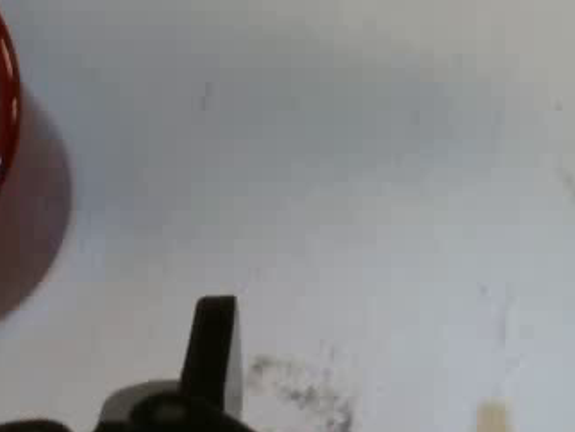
Along the camera's viewing axis, point (293, 316) is 13 inches out.
The distance from point (293, 316) to point (41, 245) is 3 inches.
Along the camera's viewing axis, point (234, 240) is 13 inches out.
The camera's distance to point (565, 295) comes out to 13 inches.
Point (52, 77) is at a depth of 14 inches.
